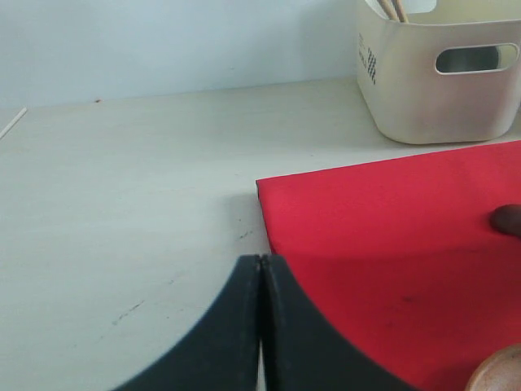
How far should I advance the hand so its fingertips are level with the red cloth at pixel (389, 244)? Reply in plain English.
Counting only the direction the gripper points, the red cloth at pixel (389, 244) is ahead of the jaw tips by 19.6 centimeters.
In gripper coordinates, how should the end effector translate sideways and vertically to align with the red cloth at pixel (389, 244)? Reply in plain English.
To line the gripper up with the red cloth at pixel (389, 244) in its own frame, it should move 10.8 centimeters right and 10.0 centimeters down.
